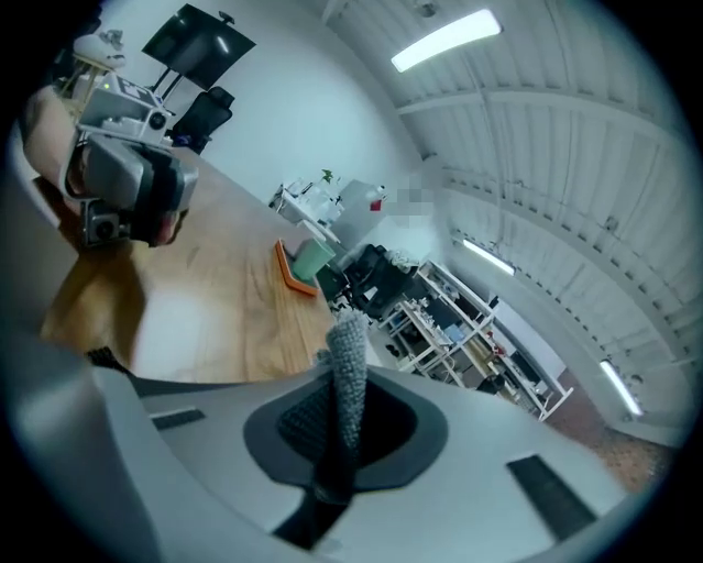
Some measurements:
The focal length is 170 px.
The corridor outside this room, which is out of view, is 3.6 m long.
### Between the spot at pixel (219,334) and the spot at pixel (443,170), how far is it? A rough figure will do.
Looks like 11 ft.

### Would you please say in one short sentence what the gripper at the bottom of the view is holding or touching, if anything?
The gripper seems to be holding a piece of grey, textured cloth.

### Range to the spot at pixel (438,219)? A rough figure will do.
Approximately 10 ft.

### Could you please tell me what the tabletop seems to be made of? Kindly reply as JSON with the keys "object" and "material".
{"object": "tabletop", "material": "wood"}

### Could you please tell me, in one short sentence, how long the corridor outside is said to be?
The corridor outside is said to be 3.6 m long.

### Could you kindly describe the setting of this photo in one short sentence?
It looks like an indoor office or workshop with white walls and long ceiling lights.

